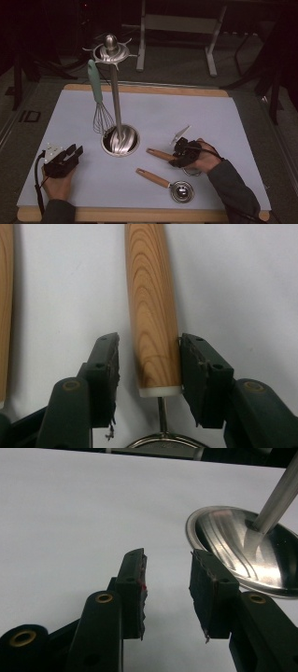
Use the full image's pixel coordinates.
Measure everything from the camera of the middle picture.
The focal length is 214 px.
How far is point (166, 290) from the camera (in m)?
0.115
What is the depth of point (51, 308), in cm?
13.0
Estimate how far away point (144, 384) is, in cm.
10.7
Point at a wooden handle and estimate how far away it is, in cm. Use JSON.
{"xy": [153, 308], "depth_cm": 11.1}
